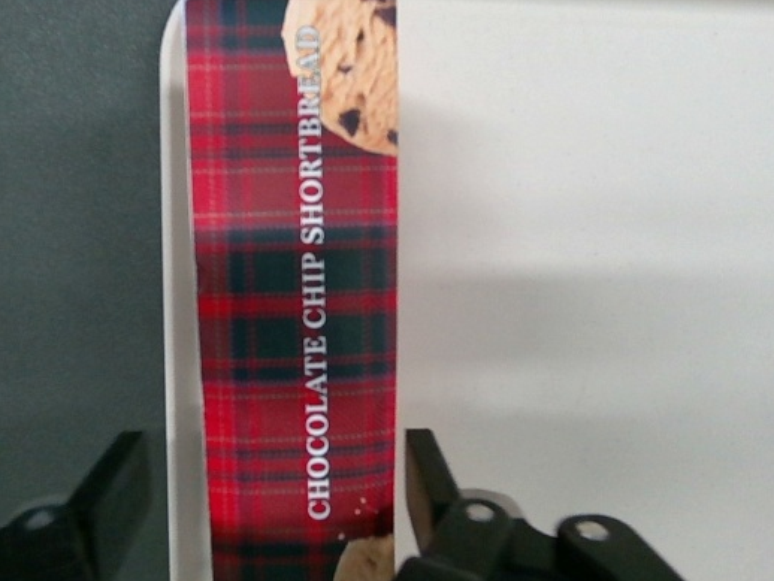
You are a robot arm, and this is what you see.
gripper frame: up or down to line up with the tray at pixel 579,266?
up
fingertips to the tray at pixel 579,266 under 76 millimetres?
no
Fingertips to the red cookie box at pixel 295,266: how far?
6.5 centimetres
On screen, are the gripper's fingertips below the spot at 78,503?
no
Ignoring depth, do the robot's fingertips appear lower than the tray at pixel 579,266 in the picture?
yes
